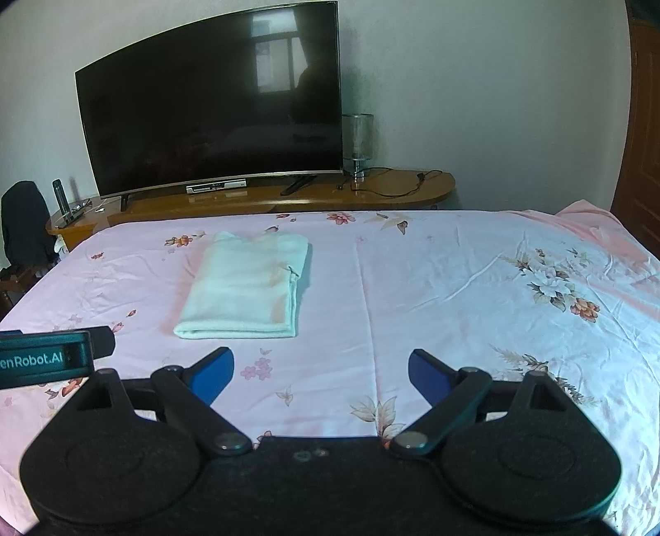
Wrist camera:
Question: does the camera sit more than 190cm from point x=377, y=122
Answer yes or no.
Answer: no

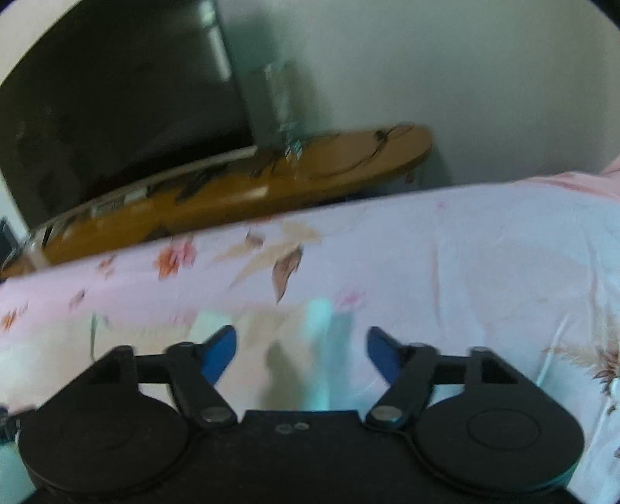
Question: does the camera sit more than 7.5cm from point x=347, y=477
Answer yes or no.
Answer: no

